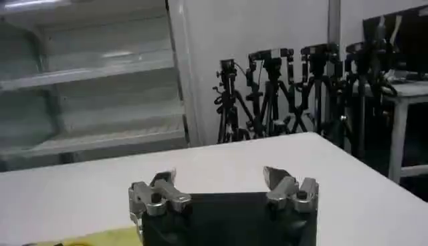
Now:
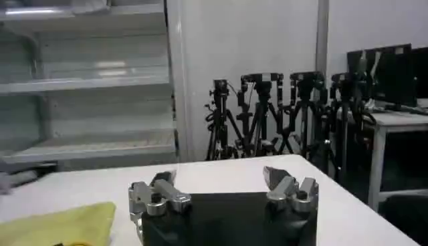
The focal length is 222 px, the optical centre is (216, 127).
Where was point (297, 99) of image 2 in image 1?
[310, 74]
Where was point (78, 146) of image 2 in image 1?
[90, 136]
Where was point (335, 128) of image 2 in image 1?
[351, 103]
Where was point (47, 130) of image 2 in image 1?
[59, 123]
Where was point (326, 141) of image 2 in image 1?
[341, 117]
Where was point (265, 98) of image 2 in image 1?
[275, 76]
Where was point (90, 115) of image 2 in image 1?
[100, 106]
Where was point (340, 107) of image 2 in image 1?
[357, 81]
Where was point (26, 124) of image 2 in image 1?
[39, 118]
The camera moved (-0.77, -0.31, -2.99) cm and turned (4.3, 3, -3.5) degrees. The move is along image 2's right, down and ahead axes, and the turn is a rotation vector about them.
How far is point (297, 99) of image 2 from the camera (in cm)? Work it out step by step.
Match in image 1: (310, 74)
Lens distortion: small
Without the rotation = (310, 74) rotated by (-4.3, -3, 3.5) degrees = (298, 97)
Parallax in y = 97 - 99 = -2 px, too small to triangulate
Depth by eye ≈ 151.4 cm
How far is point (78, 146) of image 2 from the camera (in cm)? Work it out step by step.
Match in image 1: (90, 136)
Lens distortion: small
Without the rotation = (90, 136) rotated by (-4.3, -3, 3.5) degrees = (73, 145)
Parallax in x = 73 - 78 = -5 px, too small to triangulate
Depth by eye ≈ 126.3 cm
